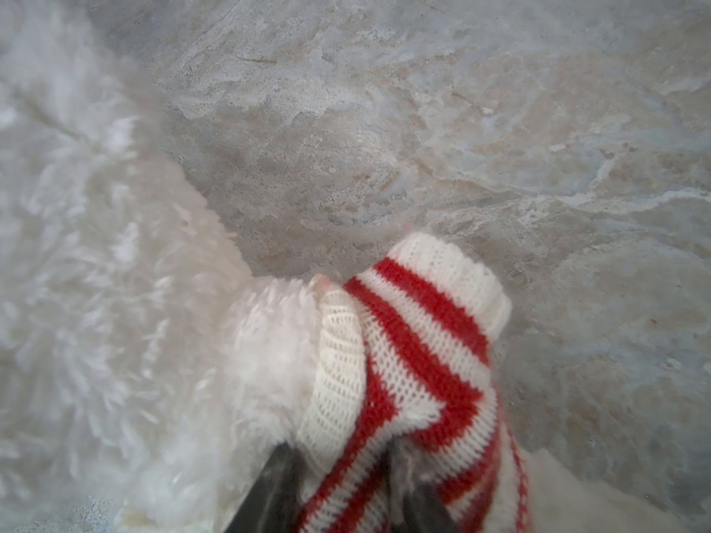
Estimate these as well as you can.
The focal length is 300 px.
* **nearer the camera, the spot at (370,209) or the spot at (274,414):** the spot at (274,414)
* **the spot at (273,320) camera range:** 84 millimetres
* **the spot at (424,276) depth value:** 102 millimetres
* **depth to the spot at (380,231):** 204 millimetres
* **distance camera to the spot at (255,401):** 77 millimetres
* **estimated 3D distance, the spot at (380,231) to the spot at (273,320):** 131 millimetres
